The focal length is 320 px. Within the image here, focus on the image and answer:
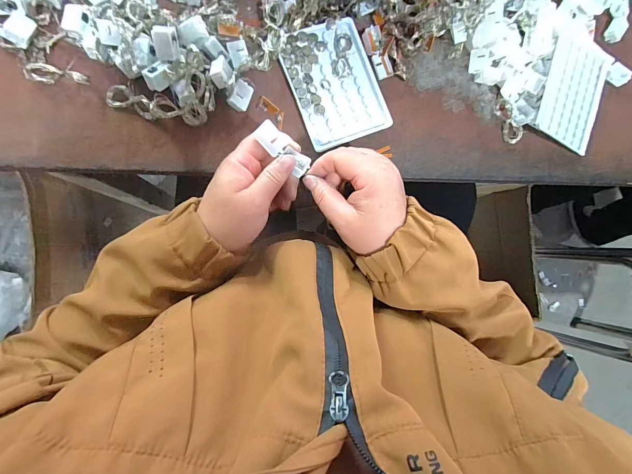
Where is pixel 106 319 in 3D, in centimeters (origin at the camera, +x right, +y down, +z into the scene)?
(-16.7, 6.6, 25.4)

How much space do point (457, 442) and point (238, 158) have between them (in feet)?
0.826

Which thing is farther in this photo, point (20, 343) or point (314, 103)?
point (314, 103)

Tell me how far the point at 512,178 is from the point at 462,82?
0.433 ft

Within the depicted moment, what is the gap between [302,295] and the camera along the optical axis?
22.6 centimetres

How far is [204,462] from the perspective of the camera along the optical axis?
0.163 m

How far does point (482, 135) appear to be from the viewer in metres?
0.389

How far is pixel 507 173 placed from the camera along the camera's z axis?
0.396 m

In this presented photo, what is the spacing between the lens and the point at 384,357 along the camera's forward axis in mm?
238

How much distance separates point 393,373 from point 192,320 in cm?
14.8

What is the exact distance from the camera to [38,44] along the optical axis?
1.016 ft

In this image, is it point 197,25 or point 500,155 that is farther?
point 500,155

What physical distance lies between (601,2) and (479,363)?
20.31 inches

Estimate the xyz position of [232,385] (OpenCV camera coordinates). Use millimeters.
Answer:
(-52, 92, 197)

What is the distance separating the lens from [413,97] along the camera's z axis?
377 millimetres

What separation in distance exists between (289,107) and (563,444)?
35.7 cm

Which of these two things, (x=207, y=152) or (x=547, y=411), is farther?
(x=207, y=152)

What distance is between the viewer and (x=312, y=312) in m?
0.212

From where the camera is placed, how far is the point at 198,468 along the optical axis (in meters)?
0.160

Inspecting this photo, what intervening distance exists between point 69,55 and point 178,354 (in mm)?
319

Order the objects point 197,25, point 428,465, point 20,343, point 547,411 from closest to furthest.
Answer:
1. point 428,465
2. point 547,411
3. point 20,343
4. point 197,25

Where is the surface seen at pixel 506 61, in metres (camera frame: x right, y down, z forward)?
(0.229, -0.211, 0.383)

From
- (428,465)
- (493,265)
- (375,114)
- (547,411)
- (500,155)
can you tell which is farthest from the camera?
(493,265)
